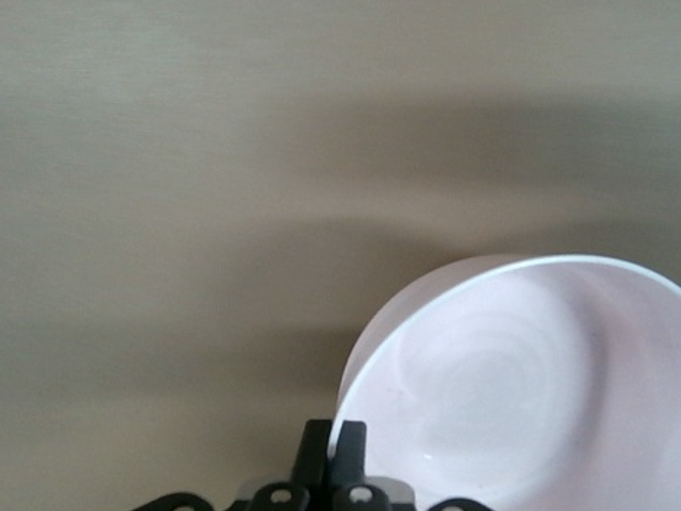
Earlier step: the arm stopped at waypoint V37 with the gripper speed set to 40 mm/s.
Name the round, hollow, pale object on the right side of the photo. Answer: It is a bowl.
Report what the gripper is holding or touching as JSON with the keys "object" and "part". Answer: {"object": "bowl", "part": "rim"}
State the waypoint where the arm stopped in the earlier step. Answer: Waypoint V37
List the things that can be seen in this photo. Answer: A pale pinkish-white bowl, a black gripper and a plain beige surface are in view.
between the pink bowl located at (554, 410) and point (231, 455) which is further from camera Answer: point (231, 455)
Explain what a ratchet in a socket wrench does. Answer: It lets the handle swing back freely while turning the fastener in only one direction.
